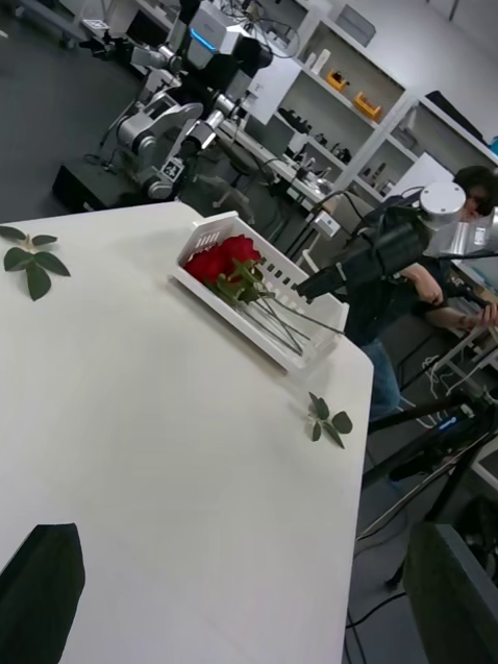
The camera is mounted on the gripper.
* **closest between the spot at pixel [133, 246] and the spot at pixel [221, 182]:** the spot at pixel [133, 246]
* **farther one between the spot at pixel [446, 146] and the red flowers seen at [222, 259]:** the spot at pixel [446, 146]
* **nearer item, the spot at pixel [122, 140] vs the spot at pixel [440, 25]:** the spot at pixel [122, 140]
* **nearer item, the spot at pixel [71, 41] vs the spot at pixel [185, 158]:** the spot at pixel [185, 158]
